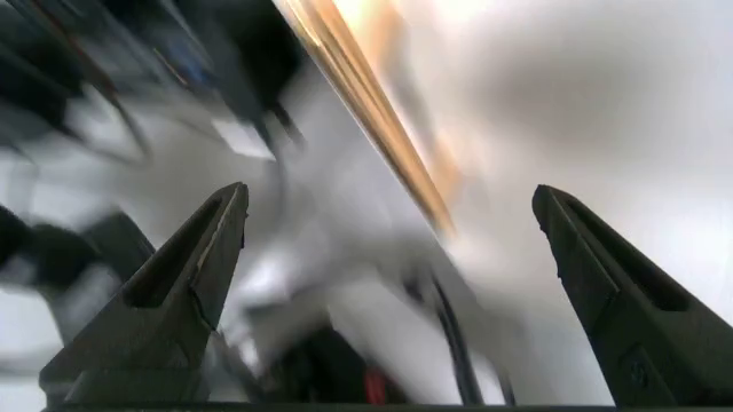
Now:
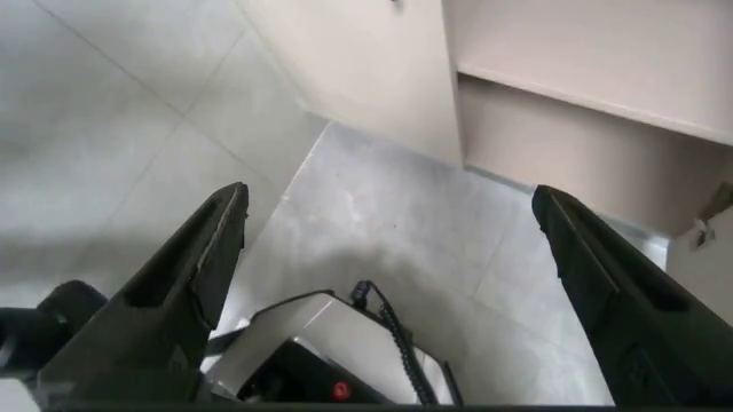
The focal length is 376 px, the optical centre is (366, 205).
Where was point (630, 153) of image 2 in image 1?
out of view
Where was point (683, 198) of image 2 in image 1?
out of view
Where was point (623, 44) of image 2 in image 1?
out of view
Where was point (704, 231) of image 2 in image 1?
out of view
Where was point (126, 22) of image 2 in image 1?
out of view
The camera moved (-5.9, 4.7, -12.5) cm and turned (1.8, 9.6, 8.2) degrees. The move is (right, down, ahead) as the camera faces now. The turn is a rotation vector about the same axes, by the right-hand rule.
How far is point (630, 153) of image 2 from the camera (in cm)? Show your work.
Same point in image 1: out of view, so can't triangulate
Depth: about 70.3 cm
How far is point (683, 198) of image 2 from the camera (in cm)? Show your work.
Same point in image 1: out of view, so can't triangulate
Depth: about 64.8 cm
